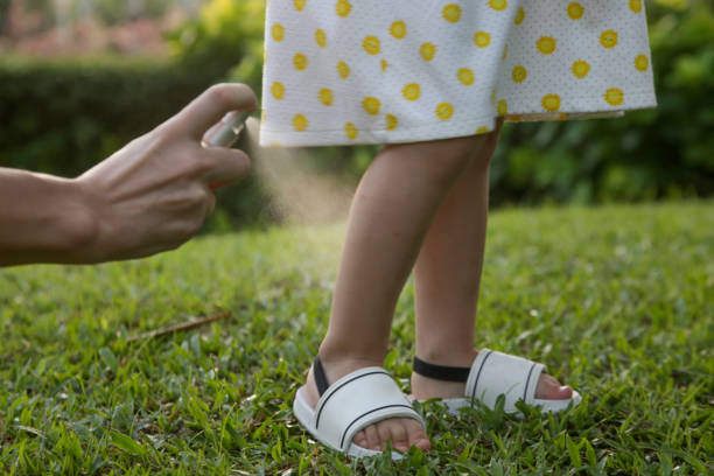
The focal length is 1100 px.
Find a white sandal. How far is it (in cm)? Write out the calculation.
Location: (496, 382)
Edges: (413, 369), (581, 398)
Apparent size = √((581 − 413)² + (398 − 369)²) = 170 px
Actual size ≈ 15.5 cm
Distance from the camera = focal length × actual size / apparent size = 1100 × 15.5 / 170 = 100.3 cm
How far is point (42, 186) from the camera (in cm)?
73.7
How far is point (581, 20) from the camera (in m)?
0.911
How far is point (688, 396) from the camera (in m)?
1.024
